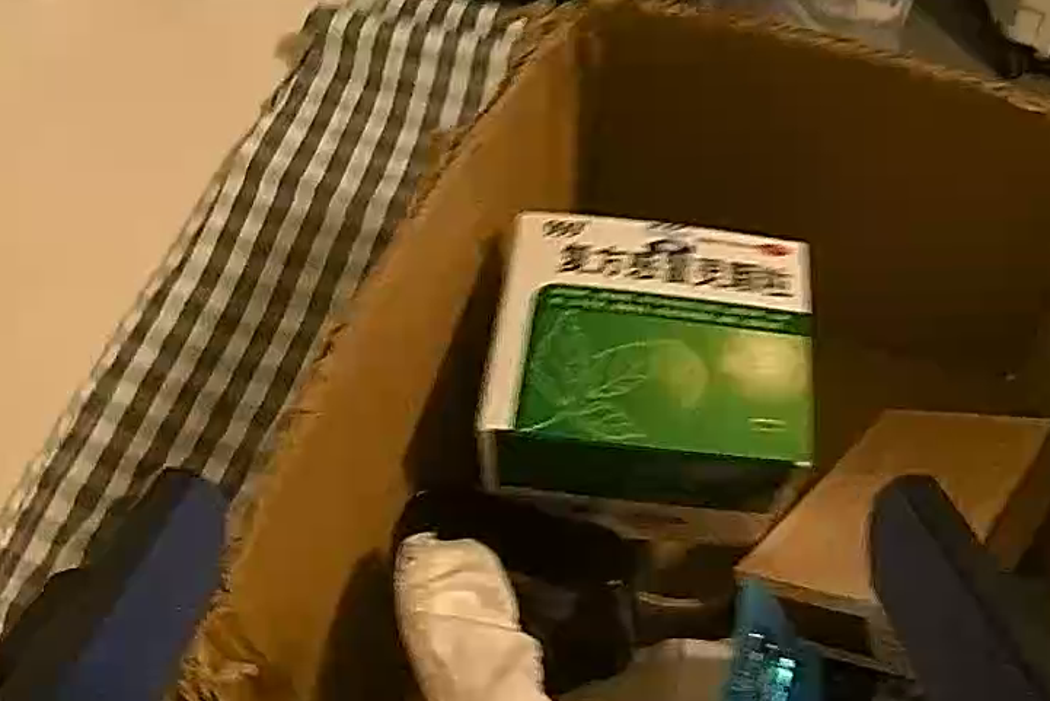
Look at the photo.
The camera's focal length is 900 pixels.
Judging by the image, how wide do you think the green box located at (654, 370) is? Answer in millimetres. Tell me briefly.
Measured across, the green box located at (654, 370) comes to 92mm.
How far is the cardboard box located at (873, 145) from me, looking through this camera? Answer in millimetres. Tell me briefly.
The cardboard box located at (873, 145) lies at roughly 300mm from the camera.
